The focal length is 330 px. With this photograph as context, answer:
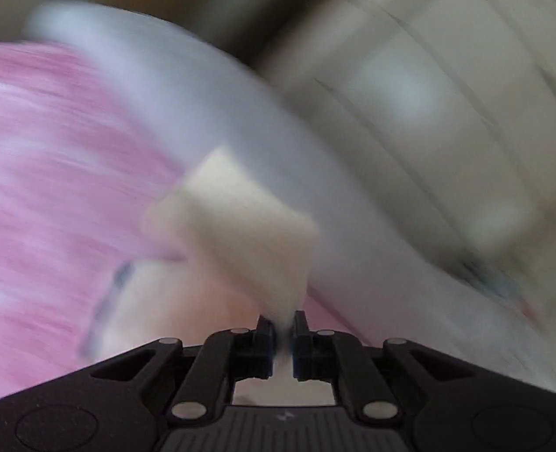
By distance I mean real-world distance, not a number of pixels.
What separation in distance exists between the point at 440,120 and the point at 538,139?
713 mm

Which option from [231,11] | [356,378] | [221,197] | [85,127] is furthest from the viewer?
[231,11]

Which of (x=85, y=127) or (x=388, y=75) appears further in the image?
(x=388, y=75)

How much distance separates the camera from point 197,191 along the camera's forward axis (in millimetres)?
181

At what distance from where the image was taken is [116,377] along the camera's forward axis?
0.243ft

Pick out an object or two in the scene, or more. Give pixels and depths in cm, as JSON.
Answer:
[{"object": "cream garment", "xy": [243, 230], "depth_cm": 17.3}, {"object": "pink fleece blanket", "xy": [29, 169], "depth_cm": 32.3}, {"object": "pale lavender sheet", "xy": [213, 103], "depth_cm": 58.4}]

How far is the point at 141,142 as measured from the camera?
1.754 ft

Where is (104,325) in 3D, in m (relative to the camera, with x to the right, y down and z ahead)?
(-0.175, 0.098, 0.289)

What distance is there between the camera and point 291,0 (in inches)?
77.93

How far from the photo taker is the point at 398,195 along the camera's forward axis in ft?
6.22

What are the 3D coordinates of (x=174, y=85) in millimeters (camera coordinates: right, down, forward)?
(-191, -261, 553)

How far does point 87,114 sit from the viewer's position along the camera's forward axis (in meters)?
0.47

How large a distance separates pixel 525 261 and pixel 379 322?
175.5cm

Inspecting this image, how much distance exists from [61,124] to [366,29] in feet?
5.46

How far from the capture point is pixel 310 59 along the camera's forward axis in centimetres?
166.5

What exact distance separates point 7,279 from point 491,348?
1.14 m

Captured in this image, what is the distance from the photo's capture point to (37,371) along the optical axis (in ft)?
0.68

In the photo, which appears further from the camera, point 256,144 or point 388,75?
point 388,75
